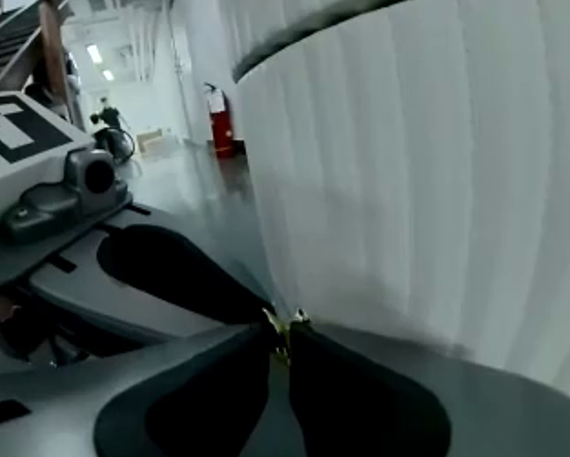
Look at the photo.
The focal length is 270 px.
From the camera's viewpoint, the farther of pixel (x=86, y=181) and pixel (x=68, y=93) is pixel (x=68, y=93).
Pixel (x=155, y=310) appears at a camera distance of 11.8 centimeters.
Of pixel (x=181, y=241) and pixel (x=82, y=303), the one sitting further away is pixel (x=181, y=241).
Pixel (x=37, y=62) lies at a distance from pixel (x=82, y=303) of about 273.6 centimeters.
